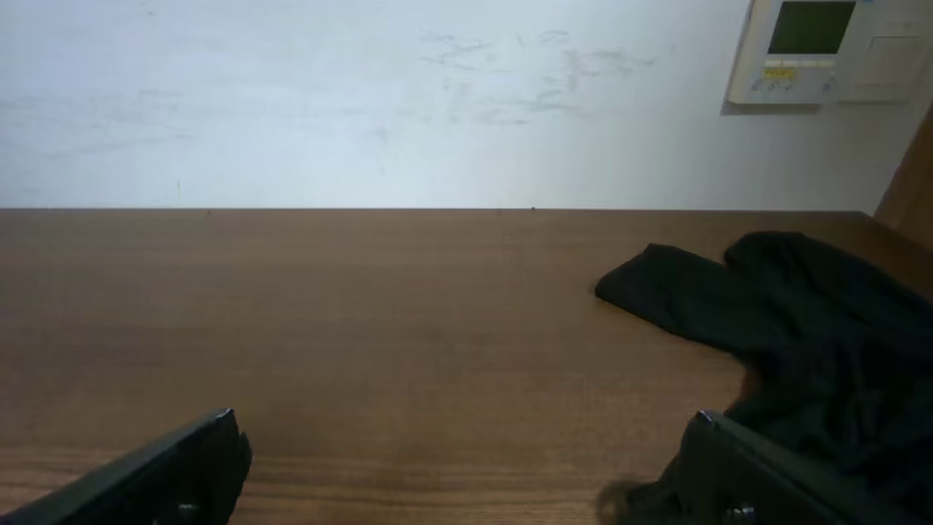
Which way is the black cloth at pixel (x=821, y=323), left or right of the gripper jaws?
right

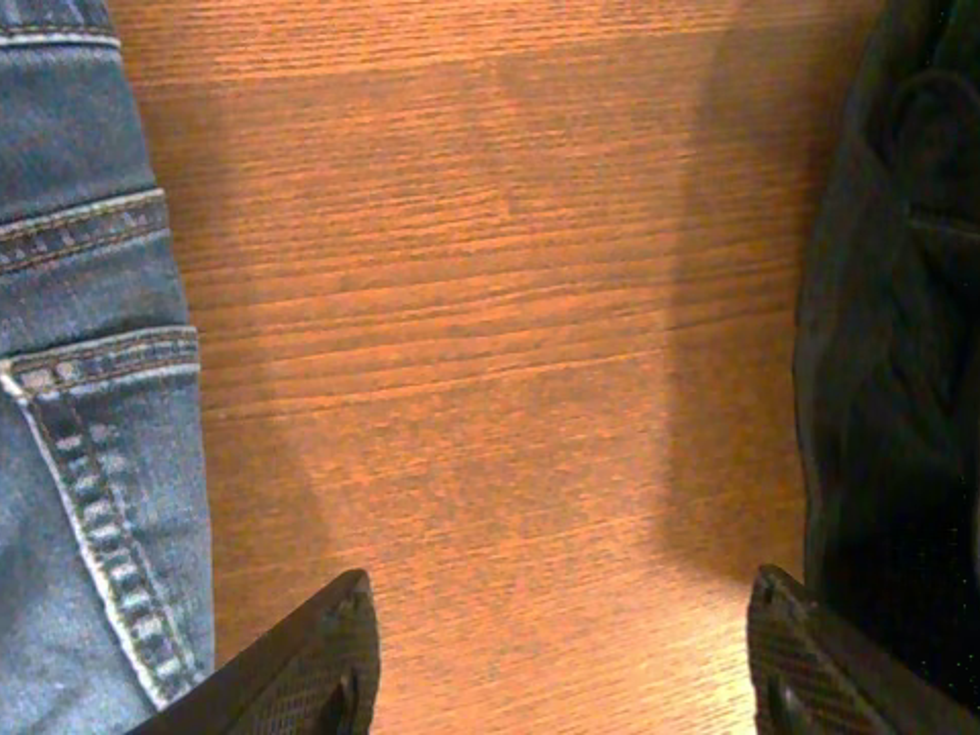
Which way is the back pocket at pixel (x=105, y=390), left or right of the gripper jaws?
left

